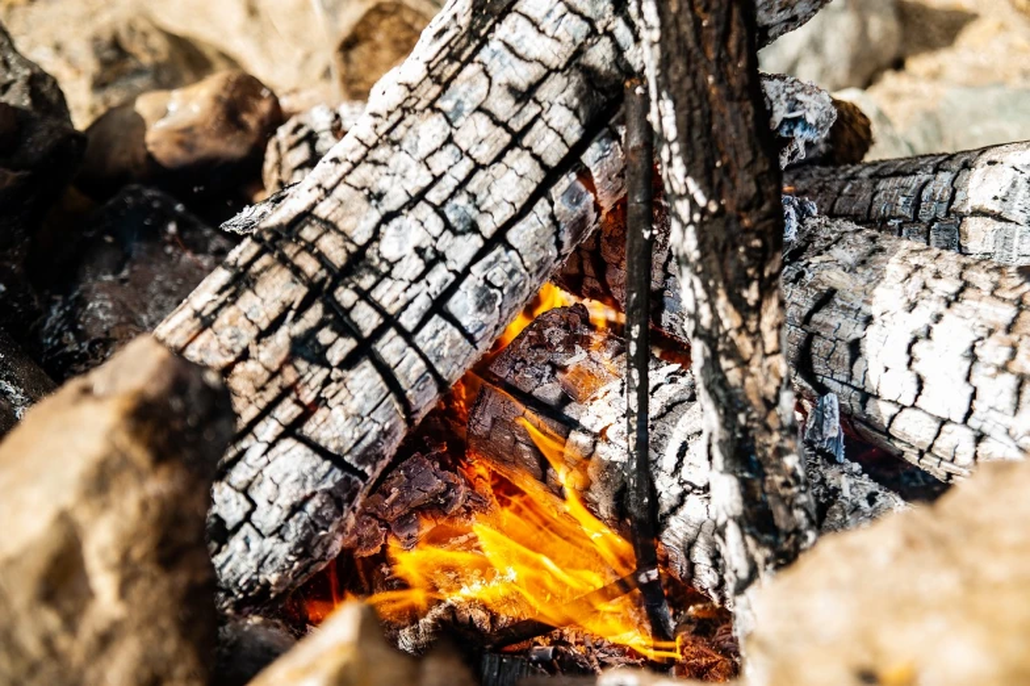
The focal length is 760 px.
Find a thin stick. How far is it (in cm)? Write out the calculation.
Location: (640, 356)
Edge pixels: (636, 80), (656, 636)
Apparent size = √((656 - 636)² + (636 - 80)²) = 556 px
Physical size ≈ 24.2 cm
Distance from the camera = focal length · physical size / apparent size = 760 · 24.2 / 556 = 33.1 cm
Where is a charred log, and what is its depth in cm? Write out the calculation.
Location: (594, 436)
Edge pixels: (492, 373), (862, 523)
Apparent size = √((862 - 492)² + (523 - 373)²) = 399 px
Physical size ≈ 19.5 cm
Distance from the camera = focal length · physical size / apparent size = 760 · 19.5 / 399 = 37.1 cm
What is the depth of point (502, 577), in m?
0.400
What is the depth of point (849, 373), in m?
0.354
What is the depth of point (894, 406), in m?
0.342
